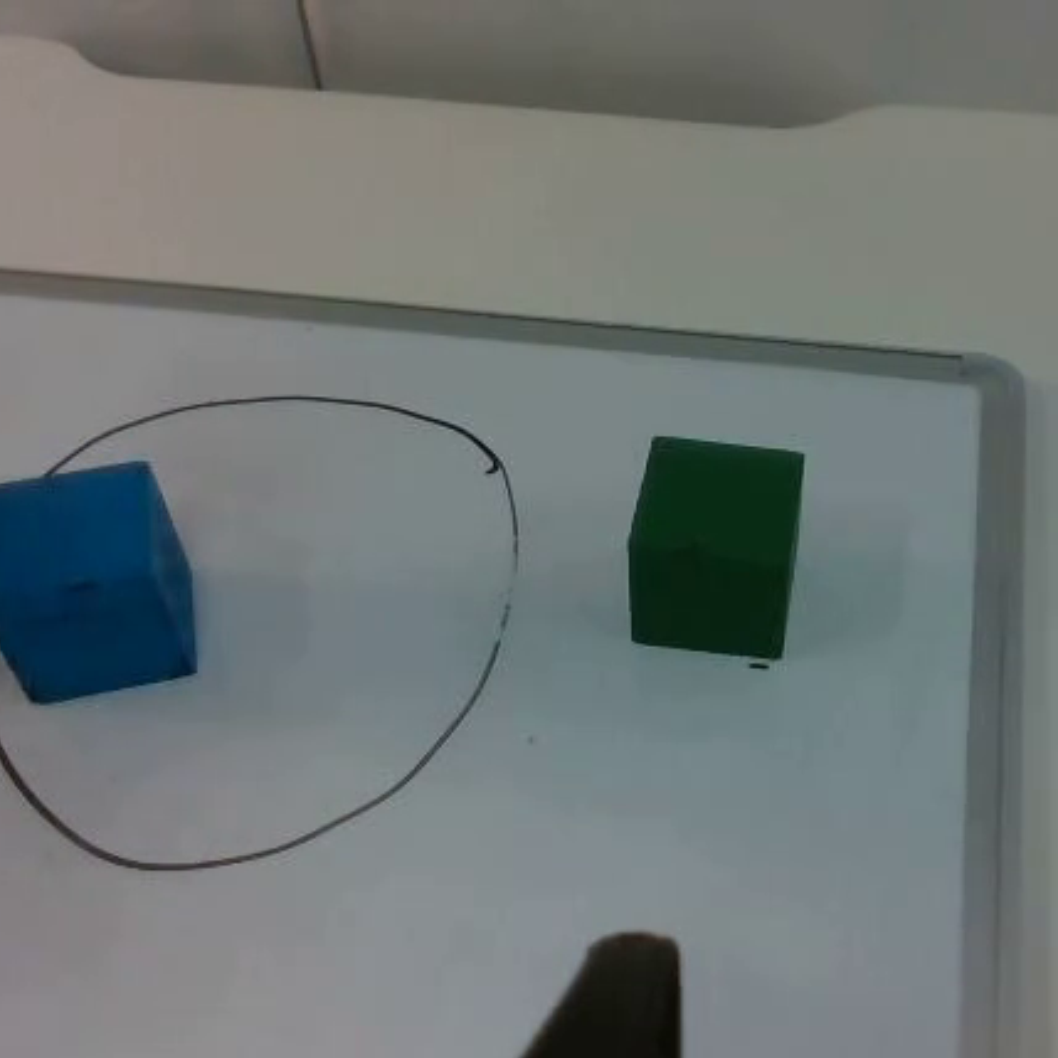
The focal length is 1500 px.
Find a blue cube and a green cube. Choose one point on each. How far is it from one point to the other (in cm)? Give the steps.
Blue cube: at (85, 580), depth: about 43.2 cm
Green cube: at (718, 546), depth: about 44.7 cm
Difference across the image: about 18.0 cm
Depth difference = 44.7 - 43.2 = 1.5 cm
Distance = sqrt(difference across the image^2 + depth difference^2) = sqrt(18.0^2 + 1.5^2) = 18.1 cm
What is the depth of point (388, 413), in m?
0.56
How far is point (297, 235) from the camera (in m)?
0.64
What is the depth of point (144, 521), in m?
0.45
